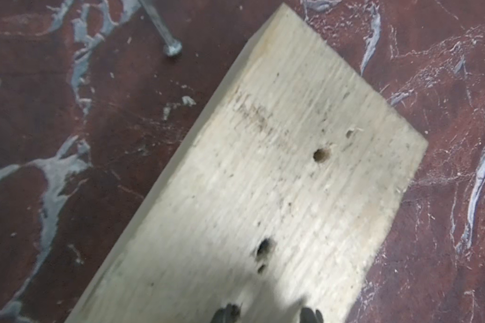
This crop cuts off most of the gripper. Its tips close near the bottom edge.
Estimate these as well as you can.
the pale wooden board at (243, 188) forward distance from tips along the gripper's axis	0.022 m
